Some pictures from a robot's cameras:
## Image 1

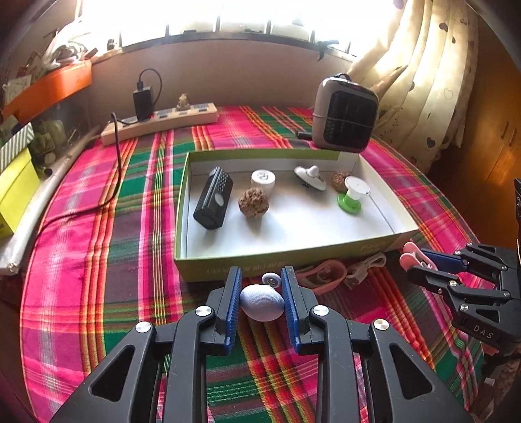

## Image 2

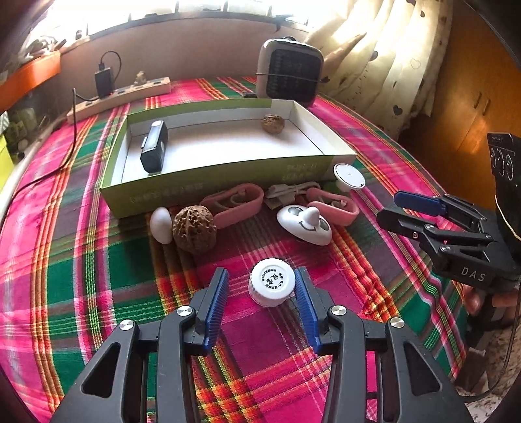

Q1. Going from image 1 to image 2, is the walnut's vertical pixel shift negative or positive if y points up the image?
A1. positive

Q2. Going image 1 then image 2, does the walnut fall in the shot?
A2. no

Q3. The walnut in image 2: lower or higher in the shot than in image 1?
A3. higher

